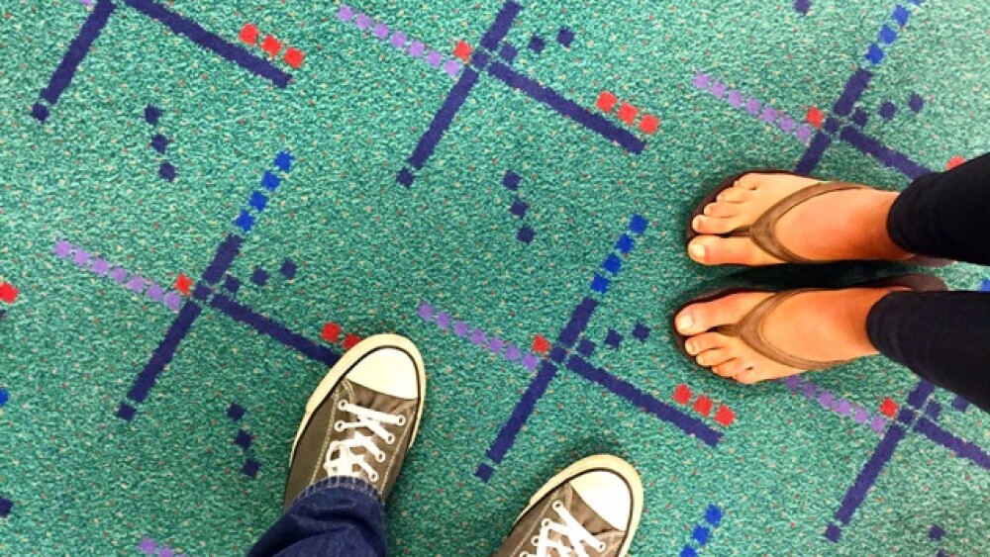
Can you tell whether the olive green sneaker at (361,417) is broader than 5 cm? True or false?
True

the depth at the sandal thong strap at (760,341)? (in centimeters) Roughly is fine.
76 cm

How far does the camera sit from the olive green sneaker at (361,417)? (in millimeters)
799 mm

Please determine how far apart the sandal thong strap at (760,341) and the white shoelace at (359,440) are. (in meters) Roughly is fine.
0.36 m

